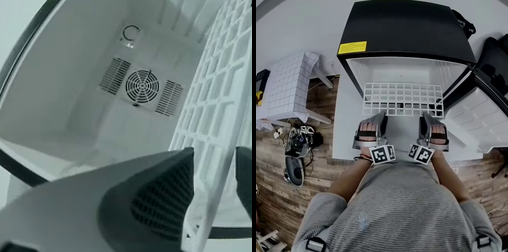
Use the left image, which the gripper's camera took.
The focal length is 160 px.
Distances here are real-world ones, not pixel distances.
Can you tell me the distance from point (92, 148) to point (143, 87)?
0.182 m

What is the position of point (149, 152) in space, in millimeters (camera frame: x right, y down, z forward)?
(52, 63, 415)

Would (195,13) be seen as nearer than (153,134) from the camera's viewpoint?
Yes

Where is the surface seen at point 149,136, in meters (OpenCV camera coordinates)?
(0.054, 0.025, 0.415)

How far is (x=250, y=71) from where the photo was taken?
88 millimetres

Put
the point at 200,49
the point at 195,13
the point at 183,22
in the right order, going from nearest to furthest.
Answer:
the point at 195,13
the point at 183,22
the point at 200,49

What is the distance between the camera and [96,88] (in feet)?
1.397

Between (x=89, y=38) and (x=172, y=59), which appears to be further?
(x=172, y=59)

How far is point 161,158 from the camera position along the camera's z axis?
0.088 m

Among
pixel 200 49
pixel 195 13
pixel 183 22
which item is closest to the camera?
pixel 195 13

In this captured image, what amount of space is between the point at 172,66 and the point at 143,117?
149 millimetres

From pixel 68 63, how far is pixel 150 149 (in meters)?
0.252

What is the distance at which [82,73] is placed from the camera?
37.6cm

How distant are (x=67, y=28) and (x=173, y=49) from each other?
0.884ft

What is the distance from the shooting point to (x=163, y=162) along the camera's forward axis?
8.3 cm

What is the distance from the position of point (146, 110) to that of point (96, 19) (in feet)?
0.747

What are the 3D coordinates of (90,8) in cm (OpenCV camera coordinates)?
(-8.1, -19.4, 26.8)

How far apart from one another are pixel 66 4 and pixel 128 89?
23.6 centimetres

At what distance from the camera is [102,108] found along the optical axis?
42.5 cm

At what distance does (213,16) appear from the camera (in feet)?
0.835

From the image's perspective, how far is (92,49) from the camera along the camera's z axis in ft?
1.184

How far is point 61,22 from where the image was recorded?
0.237m
